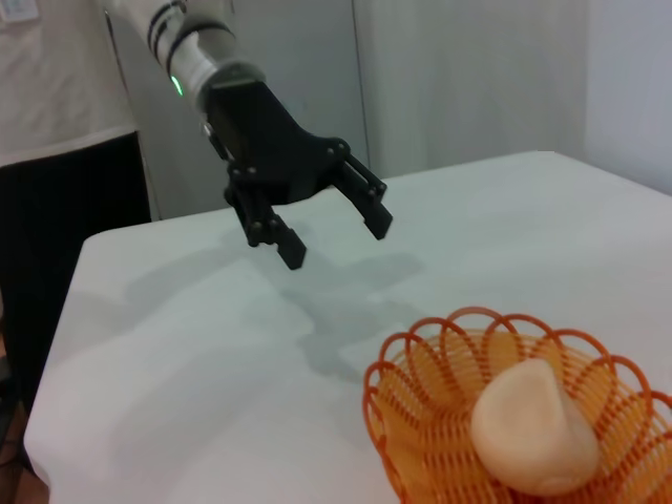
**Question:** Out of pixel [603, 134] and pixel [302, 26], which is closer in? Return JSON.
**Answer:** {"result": "pixel [603, 134]"}

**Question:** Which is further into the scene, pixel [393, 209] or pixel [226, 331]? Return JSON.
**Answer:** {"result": "pixel [393, 209]"}

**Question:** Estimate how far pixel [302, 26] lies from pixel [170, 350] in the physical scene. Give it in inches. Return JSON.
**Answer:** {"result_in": 48.2}

